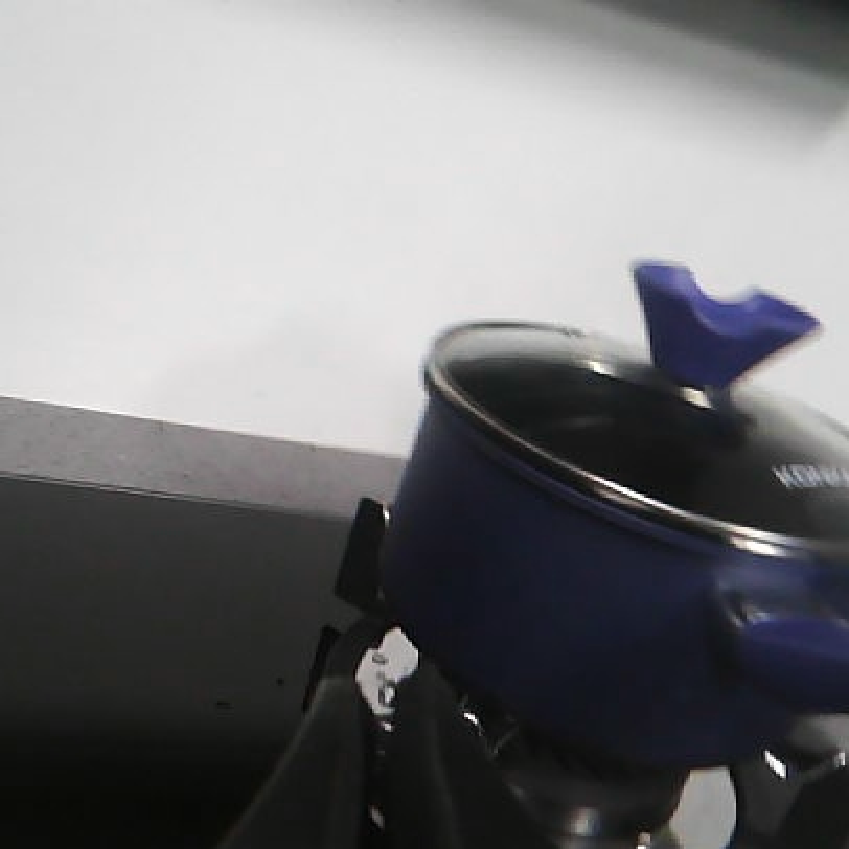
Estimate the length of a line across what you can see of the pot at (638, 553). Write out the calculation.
True size ≈ 13.7 cm
Edge pixels: (703, 765), (804, 314)
Size in the image = √((804 − 703)² + (765 − 314)²) = 462 px
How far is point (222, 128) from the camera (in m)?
0.519
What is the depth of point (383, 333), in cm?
58.8
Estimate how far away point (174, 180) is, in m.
0.524
